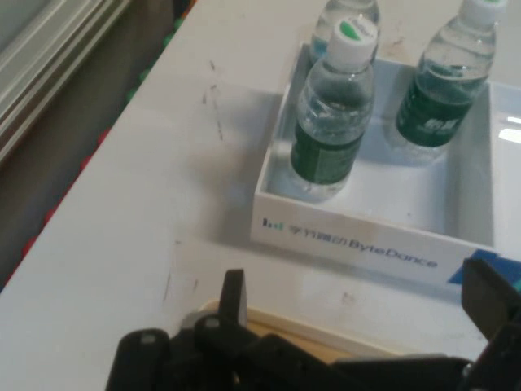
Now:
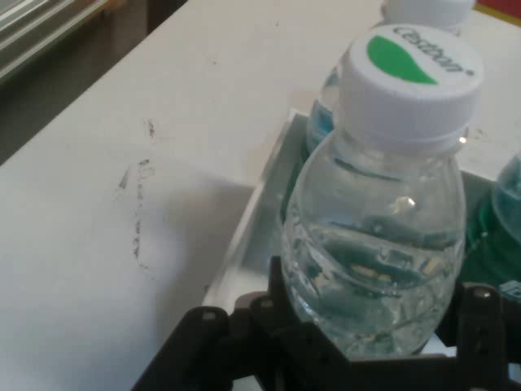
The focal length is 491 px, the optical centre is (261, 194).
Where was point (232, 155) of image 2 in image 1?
[266, 76]
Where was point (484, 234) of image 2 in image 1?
[413, 96]
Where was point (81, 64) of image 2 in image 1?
[132, 26]
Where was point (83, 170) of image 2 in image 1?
[179, 96]
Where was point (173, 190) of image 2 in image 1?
[234, 101]
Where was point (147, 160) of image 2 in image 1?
[215, 85]
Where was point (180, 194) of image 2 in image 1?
[238, 103]
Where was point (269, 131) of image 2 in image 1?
[287, 57]
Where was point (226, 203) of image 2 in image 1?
[267, 105]
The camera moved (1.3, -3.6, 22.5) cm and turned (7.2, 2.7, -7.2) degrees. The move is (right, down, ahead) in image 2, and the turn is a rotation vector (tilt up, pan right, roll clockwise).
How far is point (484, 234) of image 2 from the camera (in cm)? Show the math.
In image 1: (413, 96)
Lens distortion: small
Corrected for the turn = (413, 96) rotated by (-7.2, -2.7, 7.2) degrees = (393, 177)
Parallax in x = 393 - 484 = -91 px
Pixels from centre = 393 - 261 = 132 px
Depth = (focal length * move right - pixels from centre * move ahead) / parallax = (491 * 1.3 - 132 * 22.5) / (-91) = (638.3 - 2970) / (-91) = -2331.7 / (-91) = 25.6 cm
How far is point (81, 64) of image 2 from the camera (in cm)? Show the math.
In image 1: (132, 26)
Lens distortion: small
Corrected for the turn = (132, 26) rotated by (-7.2, -2.7, 7.2) degrees = (130, 75)
Parallax in x = 130 - 81 = 49 px
Pixels from centre = 130 - 261 = -131 px
Depth = (focal length * move right - pixels from centre * move ahead) / parallax = (491 * 1.3 - (-131) * 22.5) / 49 = (638.3 - (-2947.5)) / 49 = 3585.8 / 49 = 73.2 cm
